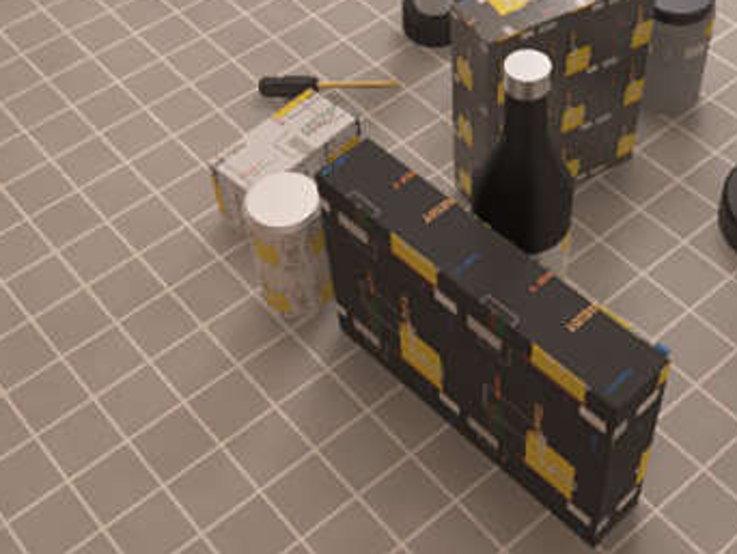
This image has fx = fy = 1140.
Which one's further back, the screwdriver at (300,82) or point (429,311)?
The screwdriver at (300,82)
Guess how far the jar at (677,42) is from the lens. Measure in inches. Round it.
41 inches
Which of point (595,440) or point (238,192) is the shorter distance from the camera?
Point (595,440)
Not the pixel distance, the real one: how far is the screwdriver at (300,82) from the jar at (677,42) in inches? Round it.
15 inches
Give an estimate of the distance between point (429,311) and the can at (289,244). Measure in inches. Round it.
6 inches
